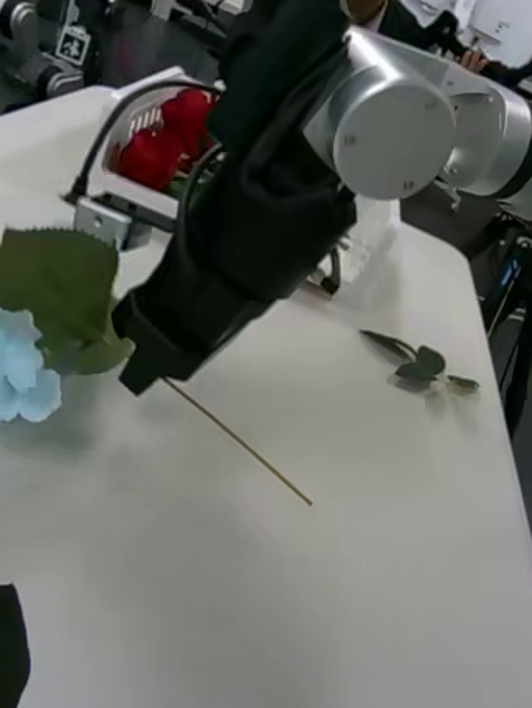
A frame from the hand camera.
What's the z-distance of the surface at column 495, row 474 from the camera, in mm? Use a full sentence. In this image, the depth of the surface at column 495, row 474 is roughly 597 millimetres.
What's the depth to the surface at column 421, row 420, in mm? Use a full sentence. The z-distance from the camera to the surface at column 421, row 420 is 622 millimetres.
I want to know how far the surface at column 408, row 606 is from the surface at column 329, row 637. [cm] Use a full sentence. The actual distance between the surface at column 408, row 606 and the surface at column 329, row 637 is close to 7.3 centimetres.
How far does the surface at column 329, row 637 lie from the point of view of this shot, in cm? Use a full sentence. The range from the camera to the surface at column 329, row 637 is 39.9 centimetres.
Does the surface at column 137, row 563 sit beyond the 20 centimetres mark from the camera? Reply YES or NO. YES
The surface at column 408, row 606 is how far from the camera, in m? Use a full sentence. The camera sees the surface at column 408, row 606 at a depth of 0.440 metres.
